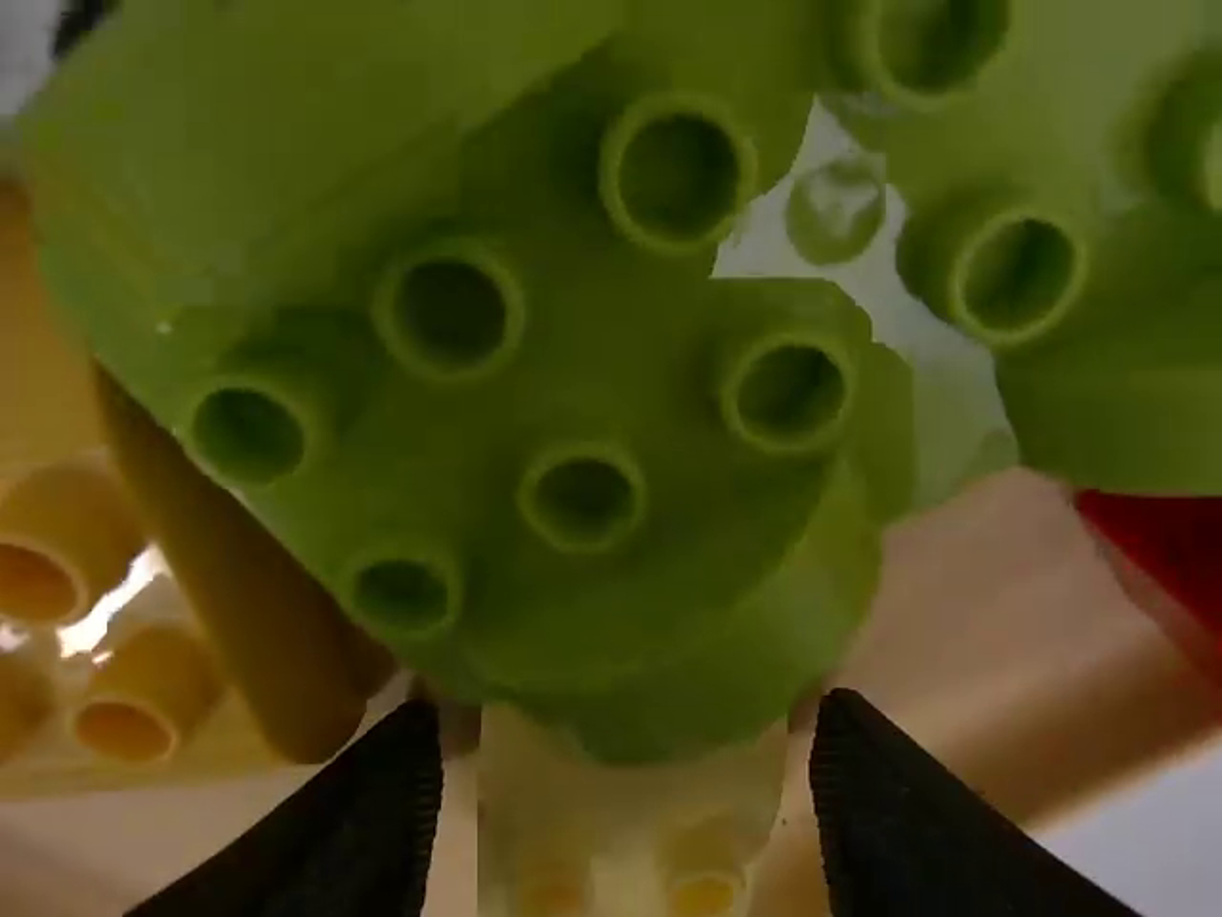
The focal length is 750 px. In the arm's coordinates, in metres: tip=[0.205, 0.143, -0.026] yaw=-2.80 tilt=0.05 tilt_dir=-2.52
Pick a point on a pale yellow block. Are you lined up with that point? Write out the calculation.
Pale yellow block: at (631, 801)
Where the gripper would land: (631, 736)
Error right in the image ≈ -0.001 m
Error up in the image ≈ 0.000 m
Image right, in the arm's axes = (cos(yaw), sin(yaw)) = (cos(-2.80), sin(-2.80)) = (-0.942, -0.335)
Image up, in the arm's axes = (-sin(yaw), cos(yaw)) = (0.335, -0.942)
Move = error right × image right + error up × image up = -0.001 × (-0.942, -0.335) + 0.000 × (0.335, -0.942) = (0.001, 0.000) m
Goal = tip + move = (0.205, 0.143) + (0.001, 0.000) = (0.206, 0.143) m
Distance to move = √(0.001² + 0.000²) = 0.001 m
Lined up (within 0.02 m)? 0.001 < 0.02, so yes
